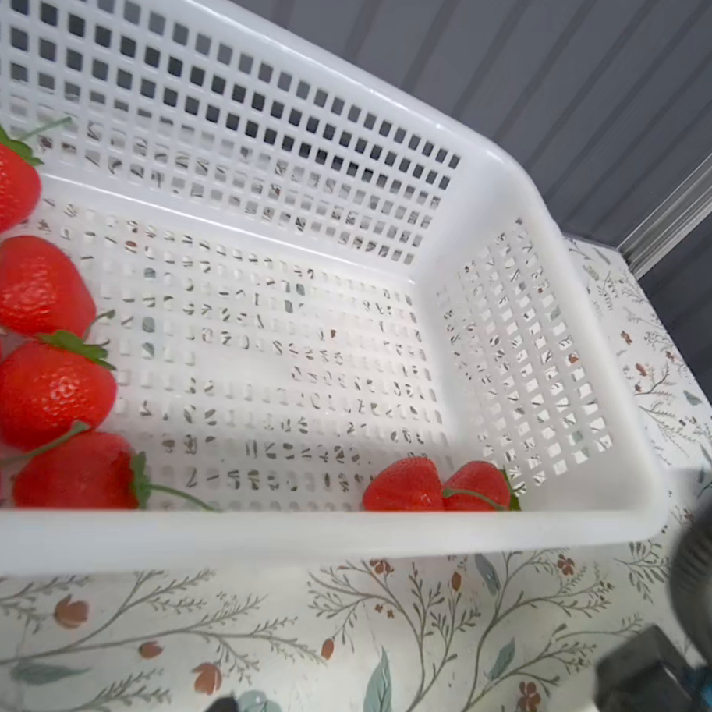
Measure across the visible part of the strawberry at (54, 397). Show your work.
Actual span ~ 3.6 cm
Opposite edges: (34, 340), (66, 430)
Apparent span = sqrt((66 - 34)**2 + (430 - 340)**2) = 96 px
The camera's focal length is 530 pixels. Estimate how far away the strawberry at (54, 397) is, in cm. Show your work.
Distance = focal length * actual span / apparent span = 530 * 3.6 / 96 = 19.9 cm
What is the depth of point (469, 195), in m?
0.36
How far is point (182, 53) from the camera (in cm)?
25.3
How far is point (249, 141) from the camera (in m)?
0.29
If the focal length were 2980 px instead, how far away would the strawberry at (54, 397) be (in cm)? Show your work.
Distance = focal length * actual span / apparent span = 2980 * 3.6 / 96 = 111.8 cm
